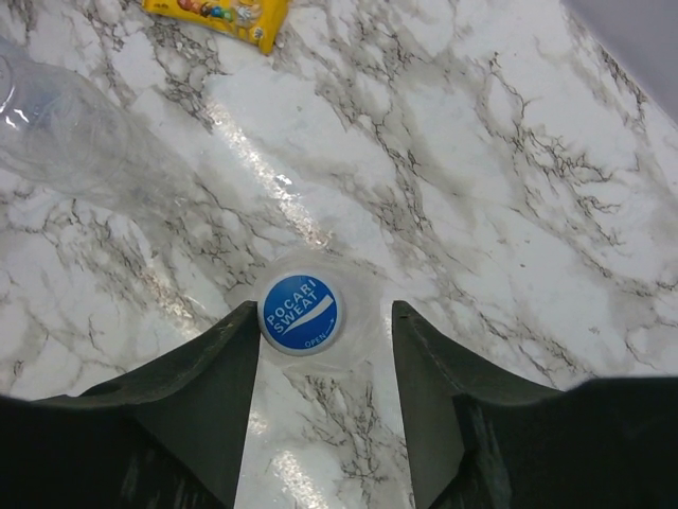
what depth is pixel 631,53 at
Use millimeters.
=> 359 mm
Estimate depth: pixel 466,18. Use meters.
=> 0.375 m
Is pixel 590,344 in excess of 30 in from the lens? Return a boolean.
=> false
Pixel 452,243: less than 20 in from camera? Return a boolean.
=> true
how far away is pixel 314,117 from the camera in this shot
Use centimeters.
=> 36.9 cm
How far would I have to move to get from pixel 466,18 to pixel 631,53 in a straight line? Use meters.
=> 0.146 m
